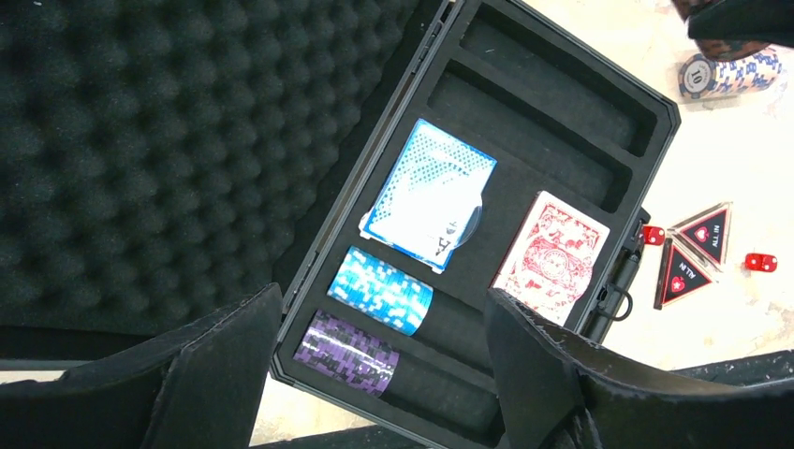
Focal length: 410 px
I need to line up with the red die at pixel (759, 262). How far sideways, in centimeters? Right by 36.1cm
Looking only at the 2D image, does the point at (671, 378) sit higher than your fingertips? No
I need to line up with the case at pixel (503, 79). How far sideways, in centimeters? Right by 8.3cm
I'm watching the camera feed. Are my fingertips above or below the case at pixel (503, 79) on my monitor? Below
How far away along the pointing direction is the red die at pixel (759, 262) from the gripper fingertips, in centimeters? 15.7cm
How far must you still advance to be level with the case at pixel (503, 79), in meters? 0.204m
